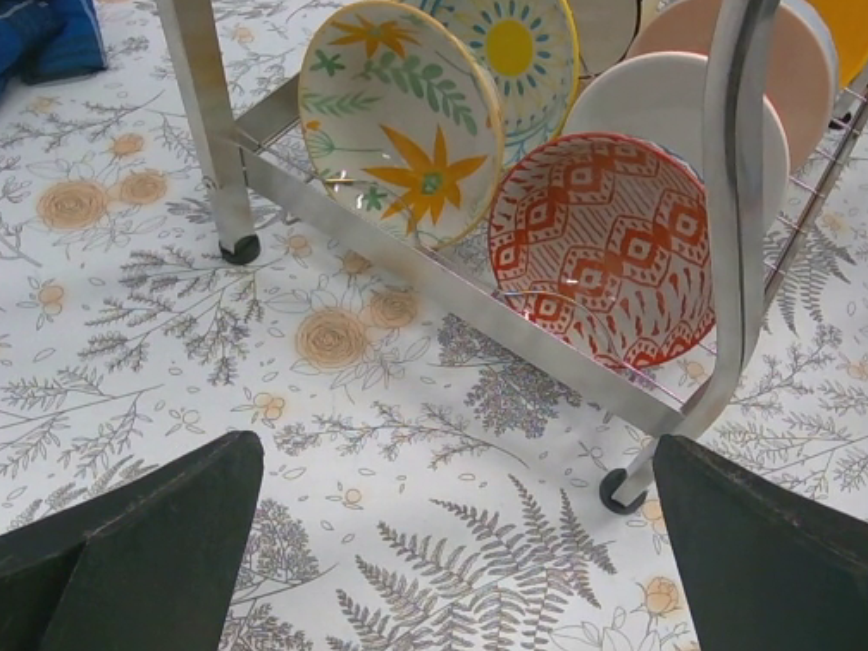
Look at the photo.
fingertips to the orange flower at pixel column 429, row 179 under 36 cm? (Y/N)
Y
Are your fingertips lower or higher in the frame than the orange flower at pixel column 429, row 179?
In the frame, the fingertips appear lower than the orange flower at pixel column 429, row 179.
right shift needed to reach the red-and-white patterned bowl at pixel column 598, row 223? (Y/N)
Y
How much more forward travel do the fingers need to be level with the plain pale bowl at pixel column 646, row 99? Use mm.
Something like 226 mm.
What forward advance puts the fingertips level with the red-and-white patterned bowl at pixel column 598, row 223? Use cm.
About 19.2 cm.
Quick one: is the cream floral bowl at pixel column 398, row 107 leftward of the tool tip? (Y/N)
Y
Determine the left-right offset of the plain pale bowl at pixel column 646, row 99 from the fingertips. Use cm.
Around 8.8 cm to the right.
